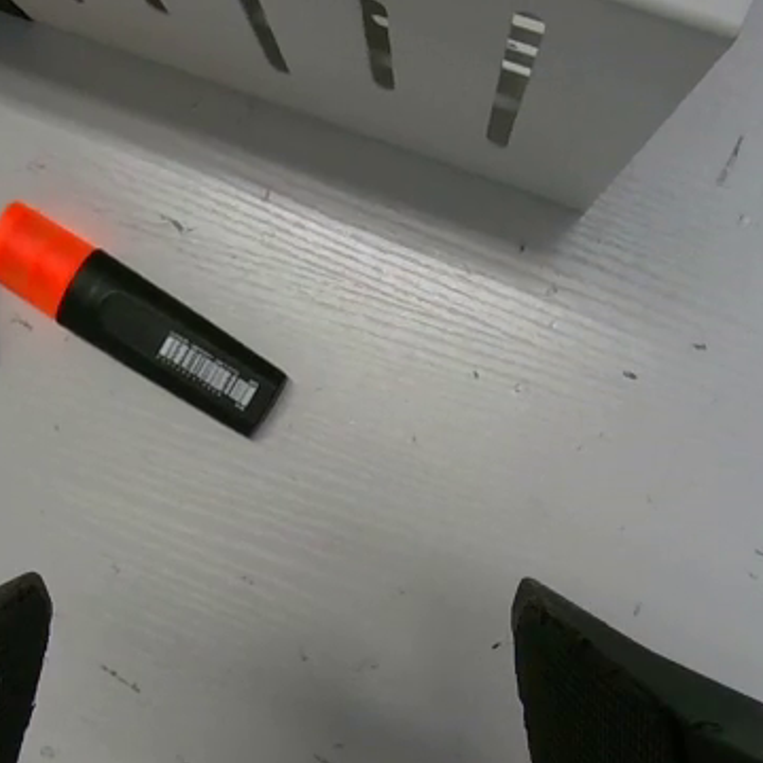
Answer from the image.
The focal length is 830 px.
What forward advance puts the fingertips level with the white bin at (439, 66) (m)? A rough figure will do. -> 0.11 m
Robot, is the orange marker at (132, 318) under 0.2 m from your finger tips? Yes or no? -> yes
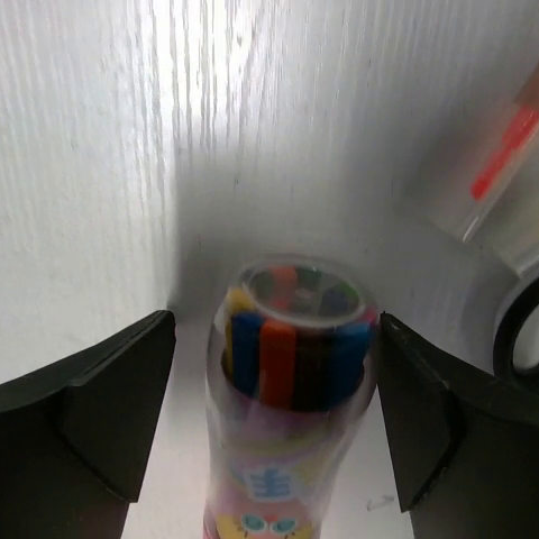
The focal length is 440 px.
Robot, is the pink tube at (293, 376) under 0.022 m from your finger tips? Yes or no? -> no
